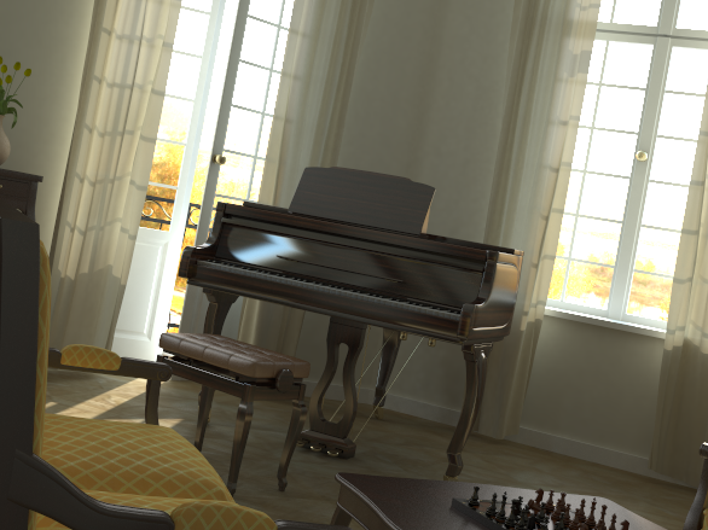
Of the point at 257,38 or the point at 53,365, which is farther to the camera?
the point at 257,38

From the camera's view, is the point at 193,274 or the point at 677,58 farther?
the point at 677,58

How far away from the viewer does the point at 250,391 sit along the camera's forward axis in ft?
14.1

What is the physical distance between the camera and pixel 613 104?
22.9 ft

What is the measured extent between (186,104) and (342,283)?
7.48 ft

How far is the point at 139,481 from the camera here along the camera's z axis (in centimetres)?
227

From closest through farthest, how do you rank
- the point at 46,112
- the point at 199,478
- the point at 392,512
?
the point at 199,478
the point at 392,512
the point at 46,112

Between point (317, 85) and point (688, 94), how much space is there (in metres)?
2.34

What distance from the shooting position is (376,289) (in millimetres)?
5131

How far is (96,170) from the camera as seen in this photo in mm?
6190

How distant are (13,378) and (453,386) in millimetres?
5686

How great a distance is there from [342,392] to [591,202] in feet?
6.73

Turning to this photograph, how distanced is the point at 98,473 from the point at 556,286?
520cm

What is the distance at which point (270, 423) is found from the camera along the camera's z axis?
5962 mm

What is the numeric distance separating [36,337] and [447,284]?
11.9 ft

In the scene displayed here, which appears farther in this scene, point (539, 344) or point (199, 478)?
point (539, 344)

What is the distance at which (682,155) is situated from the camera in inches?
269

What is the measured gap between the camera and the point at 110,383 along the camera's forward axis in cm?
623

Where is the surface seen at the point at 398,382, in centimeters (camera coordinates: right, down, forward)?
(29, 77, 716)

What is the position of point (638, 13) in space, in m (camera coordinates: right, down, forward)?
(1.84, -1.63, 6.95)

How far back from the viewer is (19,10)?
6.14m

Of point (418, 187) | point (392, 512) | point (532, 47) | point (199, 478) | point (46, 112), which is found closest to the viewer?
point (199, 478)

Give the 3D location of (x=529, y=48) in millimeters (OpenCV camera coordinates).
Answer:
(1108, -1365, 6744)
